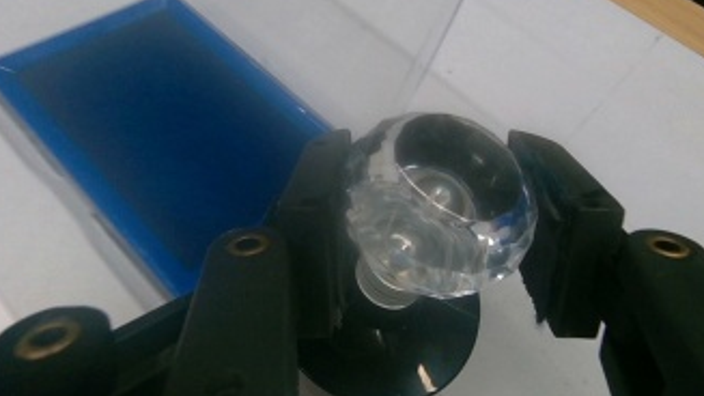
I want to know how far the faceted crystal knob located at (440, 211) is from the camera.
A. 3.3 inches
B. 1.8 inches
A

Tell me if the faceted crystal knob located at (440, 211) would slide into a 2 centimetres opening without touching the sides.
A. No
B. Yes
A

